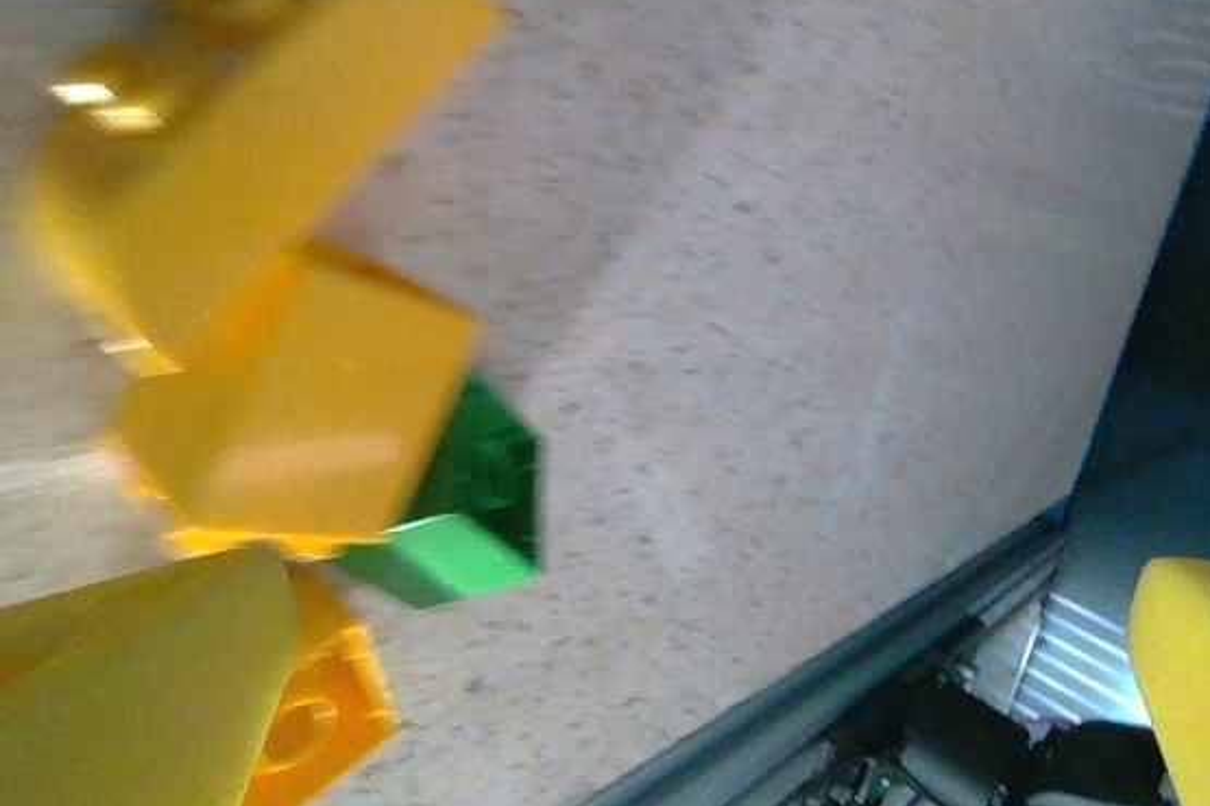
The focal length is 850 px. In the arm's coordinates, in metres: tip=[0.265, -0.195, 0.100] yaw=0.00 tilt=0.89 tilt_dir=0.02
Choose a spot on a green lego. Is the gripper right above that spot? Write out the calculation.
Green lego: at (463, 543)
Going straight down, the gripper lands at: (415, 409)
Offset right in the picture ~ 0.006 m
Offset up in the picture ~ -0.032 m
Picture right, in the arm's axes = (cos(yaw), sin(yaw)) = (cos(0.00), sin(0.00)) = (1.000, 0.000)
Picture up, in the arm's axes = (-sin(yaw), cos(yaw)) = (0.000, 1.000)
Move = offset right * picture right + offset up * picture up = 0.006 * (1.000, 0.000) + (-0.032) * (0.000, 1.000) = (0.006, -0.032) m
New position = tip + move = (0.265, -0.195) + (0.006, -0.032) = (0.271, -0.227) m
Length of the move = sqrt(0.006**2 + (-0.032)**2) = 0.033 m
Lined up (within 0.02 m)? 0.033 >= 0.02, so no
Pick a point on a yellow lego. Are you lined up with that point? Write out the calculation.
Yellow lego: at (210, 136)
Going straight down, the gripper lands at: (415, 409)
Offset right in the picture ~ -0.018 m
Offset up in the picture ~ 0.046 m
Picture right, in the arm's axes = (cos(yaw), sin(yaw)) = (cos(0.00), sin(0.00)) = (1.000, 0.000)
Picture up, in the arm's axes = (-sin(yaw), cos(yaw)) = (0.000, 1.000)
Move = offset right * picture right + offset up * picture up = -0.018 * (1.000, 0.000) + 0.046 * (0.000, 1.000) = (-0.018, 0.046) m
New position = tip + move = (0.265, -0.195) + (-0.018, 0.046) = (0.247, -0.149) m
Length of the move = sqrt((-0.018)**2 + 0.046**2) = 0.049 m
Lined up (within 0.02 m)? 0.049 >= 0.02, so no
